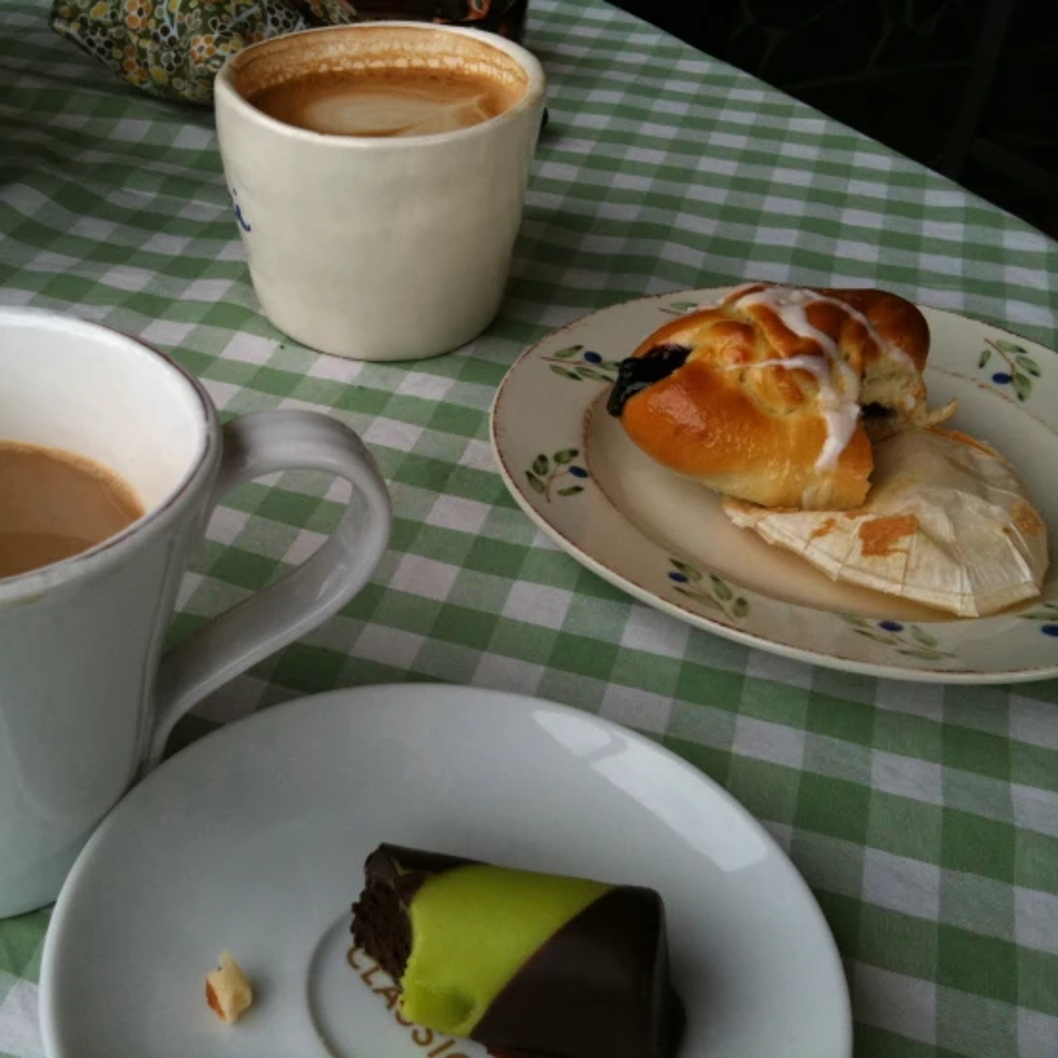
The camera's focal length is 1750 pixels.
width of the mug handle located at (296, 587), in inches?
Something like 1.3 inches.
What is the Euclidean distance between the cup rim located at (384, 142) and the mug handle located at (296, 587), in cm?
Roughly 15.5 centimetres in a straight line.
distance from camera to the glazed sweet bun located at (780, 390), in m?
The camera is 0.424 metres from the glazed sweet bun located at (780, 390).
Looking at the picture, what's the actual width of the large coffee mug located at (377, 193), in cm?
roughly 9.1 centimetres
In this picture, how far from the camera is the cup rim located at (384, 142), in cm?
Estimated at 45.0 centimetres.
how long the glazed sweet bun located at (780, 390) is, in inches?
Around 3.1 inches long.
